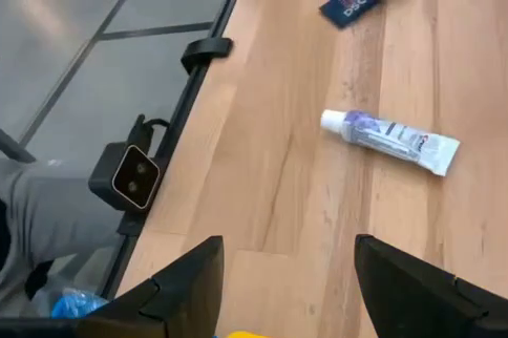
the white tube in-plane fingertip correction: Right by 0.090 meters, up by 0.005 meters.
